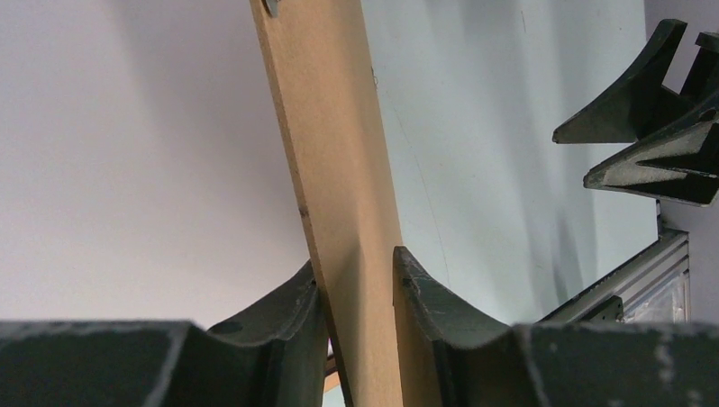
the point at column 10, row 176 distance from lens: 10.6 in.
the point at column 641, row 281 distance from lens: 24.8 in.
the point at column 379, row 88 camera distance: 15.0 in.
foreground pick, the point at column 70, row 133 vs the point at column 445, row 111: The point at column 70, row 133.
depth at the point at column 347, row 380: 4.2 in.
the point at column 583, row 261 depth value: 22.1 in.
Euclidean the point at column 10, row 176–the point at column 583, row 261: 25.6 in.
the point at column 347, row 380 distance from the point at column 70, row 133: 11.2 in.
